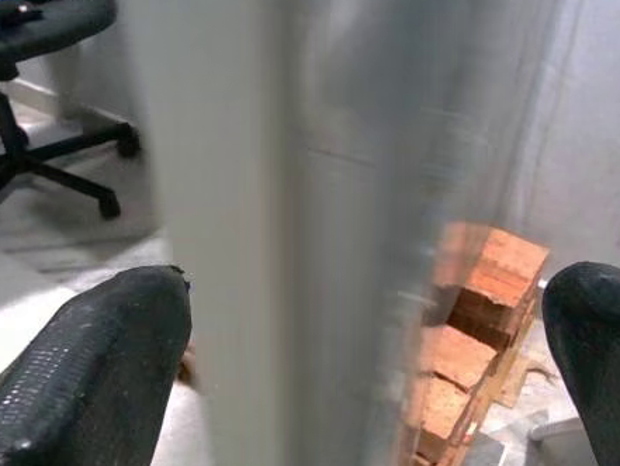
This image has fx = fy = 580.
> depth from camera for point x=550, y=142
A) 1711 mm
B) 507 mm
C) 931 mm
C
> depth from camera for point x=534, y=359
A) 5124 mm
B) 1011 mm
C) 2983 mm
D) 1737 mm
B
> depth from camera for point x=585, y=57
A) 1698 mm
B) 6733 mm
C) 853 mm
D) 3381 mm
C
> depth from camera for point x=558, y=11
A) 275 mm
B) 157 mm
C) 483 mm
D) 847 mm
D
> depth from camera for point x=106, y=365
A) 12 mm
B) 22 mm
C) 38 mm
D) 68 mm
D
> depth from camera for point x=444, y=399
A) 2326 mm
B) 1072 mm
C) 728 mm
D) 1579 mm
C
